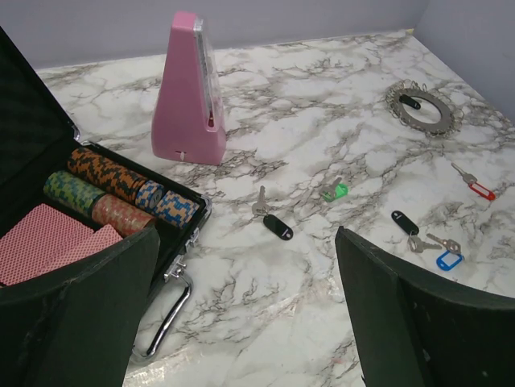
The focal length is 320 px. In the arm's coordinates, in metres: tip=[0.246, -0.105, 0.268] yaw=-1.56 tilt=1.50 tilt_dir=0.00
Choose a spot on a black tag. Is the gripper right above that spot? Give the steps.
Black tag: at (272, 223)
Spot straight below the gripper: (221, 346)
Error right in the image ≈ 0.062 m
Error up in the image ≈ 0.160 m
Image right, in the arm's axes = (cos(yaw), sin(yaw)) = (cos(-1.56), sin(-1.56)) = (0.011, -1.000)
Image up, in the arm's axes = (-sin(yaw), cos(yaw)) = (1.000, 0.011)
Move = error right × image right + error up × image up = 0.062 × (0.011, -1.000) + 0.160 × (1.000, 0.011) = (0.161, -0.060) m
Target = tip + move = (0.246, -0.105) + (0.161, -0.060) = (0.407, -0.165) m
Length of the move = √(0.161² + (-0.060)²) = 0.172 m
Lined up (within 0.02 m)? 0.172 ≥ 0.02, so no
